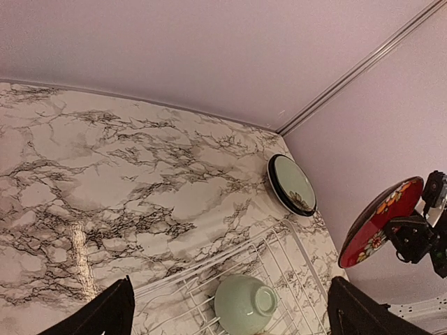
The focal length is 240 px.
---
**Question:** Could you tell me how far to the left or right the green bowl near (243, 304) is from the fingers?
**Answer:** That's 24 millimeters right.

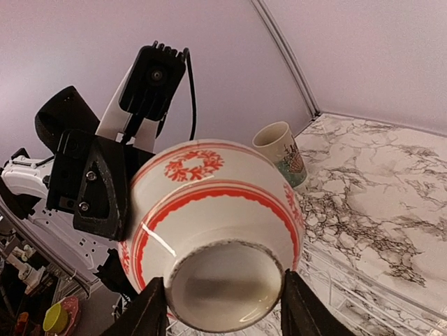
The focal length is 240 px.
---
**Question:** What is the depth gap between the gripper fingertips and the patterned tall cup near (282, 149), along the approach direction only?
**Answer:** Roughly 404 millimeters.

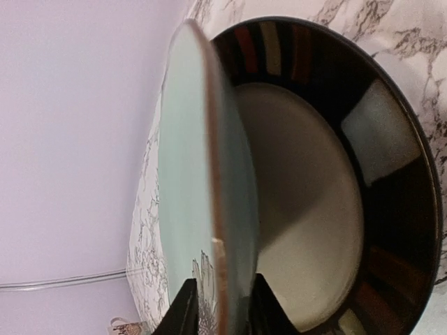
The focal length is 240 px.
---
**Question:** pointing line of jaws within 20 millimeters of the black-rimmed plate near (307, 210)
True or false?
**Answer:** false

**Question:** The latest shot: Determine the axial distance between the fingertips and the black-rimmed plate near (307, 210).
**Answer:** 27 millimeters.

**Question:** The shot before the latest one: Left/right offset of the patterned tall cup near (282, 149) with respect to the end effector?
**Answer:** 140 millimeters right to line up with the patterned tall cup near (282, 149).

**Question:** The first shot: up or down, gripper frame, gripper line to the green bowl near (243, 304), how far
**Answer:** It's 235 millimeters down.

